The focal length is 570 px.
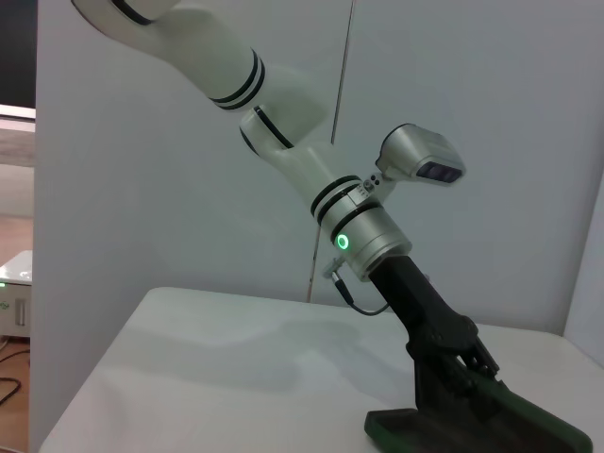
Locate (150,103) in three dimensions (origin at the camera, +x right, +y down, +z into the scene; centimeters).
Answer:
(-21.0, -16.6, 76.4)

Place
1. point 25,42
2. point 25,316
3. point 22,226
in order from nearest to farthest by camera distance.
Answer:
point 25,316, point 22,226, point 25,42

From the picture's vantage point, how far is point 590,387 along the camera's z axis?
698 mm

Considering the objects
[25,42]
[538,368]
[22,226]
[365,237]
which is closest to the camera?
[365,237]

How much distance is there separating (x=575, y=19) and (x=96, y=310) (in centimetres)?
77.7

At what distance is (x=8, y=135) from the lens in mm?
5349

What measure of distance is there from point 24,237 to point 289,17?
10.309ft

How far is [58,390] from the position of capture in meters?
0.874

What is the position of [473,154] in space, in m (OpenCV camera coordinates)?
(0.232, -0.104, 0.808)

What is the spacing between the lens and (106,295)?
0.832 meters

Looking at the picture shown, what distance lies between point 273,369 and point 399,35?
1.513 ft

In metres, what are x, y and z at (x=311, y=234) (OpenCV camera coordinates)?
(0.005, 0.009, 0.817)

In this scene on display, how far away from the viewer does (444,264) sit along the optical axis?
845 millimetres

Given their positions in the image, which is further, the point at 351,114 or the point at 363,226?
the point at 351,114

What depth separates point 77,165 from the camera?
2.559 ft

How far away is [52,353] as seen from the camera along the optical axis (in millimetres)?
859

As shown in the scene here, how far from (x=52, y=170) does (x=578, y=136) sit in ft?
2.389

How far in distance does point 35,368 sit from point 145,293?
0.689 feet

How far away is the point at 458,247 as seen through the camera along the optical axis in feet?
2.756

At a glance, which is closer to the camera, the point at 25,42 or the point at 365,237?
the point at 365,237

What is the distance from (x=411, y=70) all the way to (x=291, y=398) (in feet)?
1.517

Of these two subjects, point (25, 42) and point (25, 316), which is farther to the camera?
point (25, 42)

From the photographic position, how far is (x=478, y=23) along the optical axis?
0.763 meters
